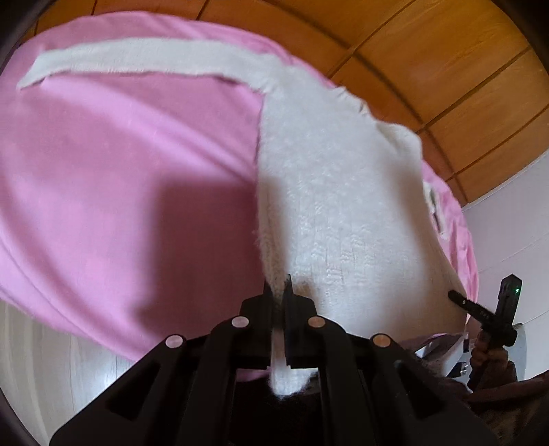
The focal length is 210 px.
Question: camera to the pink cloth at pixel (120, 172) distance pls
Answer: about 119 millimeters

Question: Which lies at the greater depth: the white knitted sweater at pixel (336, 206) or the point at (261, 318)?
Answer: the white knitted sweater at pixel (336, 206)

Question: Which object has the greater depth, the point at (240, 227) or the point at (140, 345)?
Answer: the point at (240, 227)

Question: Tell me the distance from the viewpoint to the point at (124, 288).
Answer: about 99 millimeters

